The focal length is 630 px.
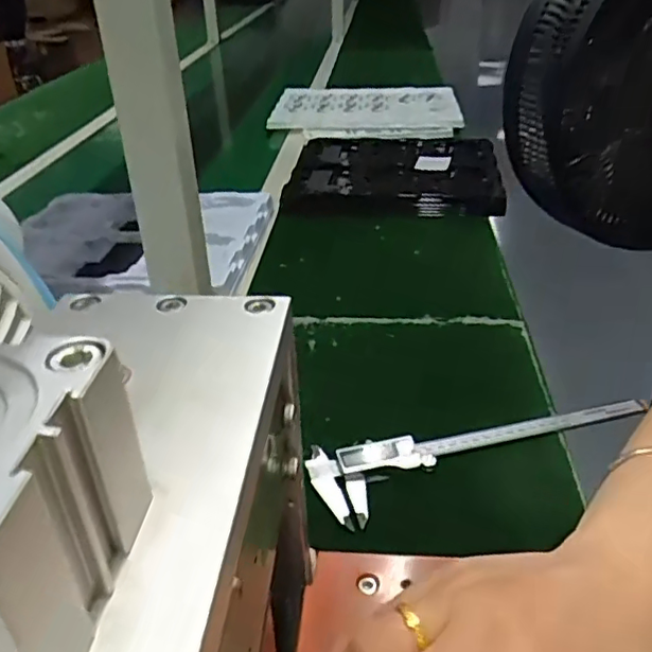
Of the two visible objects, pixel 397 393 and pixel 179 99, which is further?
pixel 397 393

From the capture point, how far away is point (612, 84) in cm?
63.9

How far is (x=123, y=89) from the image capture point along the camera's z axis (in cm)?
44.1

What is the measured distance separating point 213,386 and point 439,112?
121.3cm

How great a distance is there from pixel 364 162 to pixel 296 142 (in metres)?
0.20

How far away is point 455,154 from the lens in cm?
100.7

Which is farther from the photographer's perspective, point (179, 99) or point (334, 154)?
point (334, 154)

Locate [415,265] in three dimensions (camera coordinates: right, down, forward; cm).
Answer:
(12.3, -8.3, 87.3)

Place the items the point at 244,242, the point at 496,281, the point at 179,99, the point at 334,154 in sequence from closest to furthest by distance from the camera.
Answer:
the point at 179,99 → the point at 244,242 → the point at 496,281 → the point at 334,154

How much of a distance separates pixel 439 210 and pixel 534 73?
26.8 centimetres

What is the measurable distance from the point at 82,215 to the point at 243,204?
0.22 m

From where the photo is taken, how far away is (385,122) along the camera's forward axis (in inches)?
48.06

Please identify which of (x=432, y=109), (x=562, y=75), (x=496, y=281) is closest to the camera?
(x=562, y=75)

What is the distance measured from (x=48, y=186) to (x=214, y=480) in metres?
0.87

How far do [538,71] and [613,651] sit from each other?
1.833ft

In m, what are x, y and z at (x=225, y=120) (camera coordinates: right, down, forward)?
(-0.392, -0.801, 2.466)

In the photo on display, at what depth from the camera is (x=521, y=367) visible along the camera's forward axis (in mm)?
633

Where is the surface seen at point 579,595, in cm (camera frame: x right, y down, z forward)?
(8.5, 9.1, 21.4)

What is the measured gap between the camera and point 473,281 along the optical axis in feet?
2.87

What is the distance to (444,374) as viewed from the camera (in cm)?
63.2

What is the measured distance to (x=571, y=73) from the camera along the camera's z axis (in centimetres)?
62.0

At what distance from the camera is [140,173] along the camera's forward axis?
0.48 meters

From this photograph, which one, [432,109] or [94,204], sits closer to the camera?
[94,204]
